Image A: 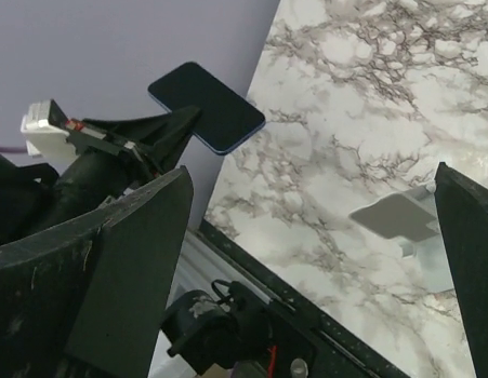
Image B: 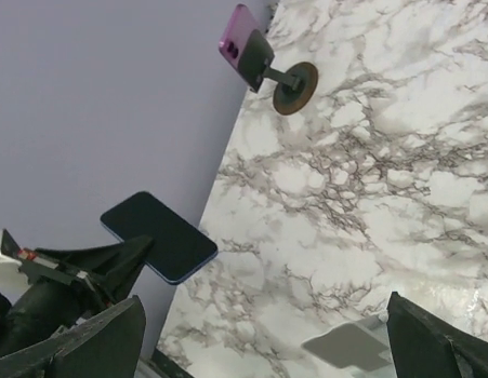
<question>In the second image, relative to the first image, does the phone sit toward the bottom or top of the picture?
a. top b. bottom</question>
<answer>b</answer>
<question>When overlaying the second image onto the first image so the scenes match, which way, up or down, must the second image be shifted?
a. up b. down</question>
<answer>a</answer>
